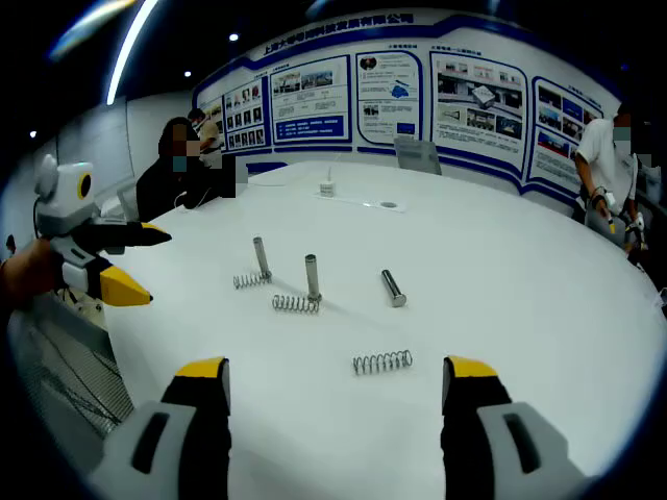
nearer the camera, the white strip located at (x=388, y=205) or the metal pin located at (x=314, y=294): The metal pin
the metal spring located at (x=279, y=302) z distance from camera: 240mm
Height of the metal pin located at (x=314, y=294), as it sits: 55mm
